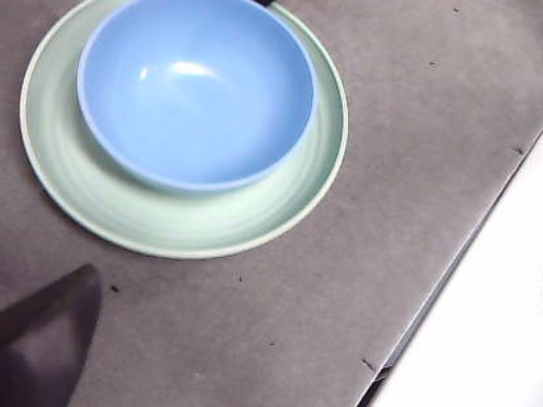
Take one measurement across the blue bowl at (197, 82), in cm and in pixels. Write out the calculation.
True size: about 15.1 cm
Opposite edges: (118, 10), (274, 167)
Apparent size = sqrt((274 - 118)^2 + (167 - 10)^2) = 221 px
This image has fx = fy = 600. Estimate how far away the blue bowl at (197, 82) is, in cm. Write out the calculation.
Distance from the camera = focal length * true size / apparent size = 600 * 15.1 / 221 = 41.0 cm
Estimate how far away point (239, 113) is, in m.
0.428
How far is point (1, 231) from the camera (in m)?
0.363
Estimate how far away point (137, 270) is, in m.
0.366
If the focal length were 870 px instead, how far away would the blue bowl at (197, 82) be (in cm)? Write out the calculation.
Distance from the camera = focal length * true size / apparent size = 870 * 15.1 / 221 = 59.4 cm
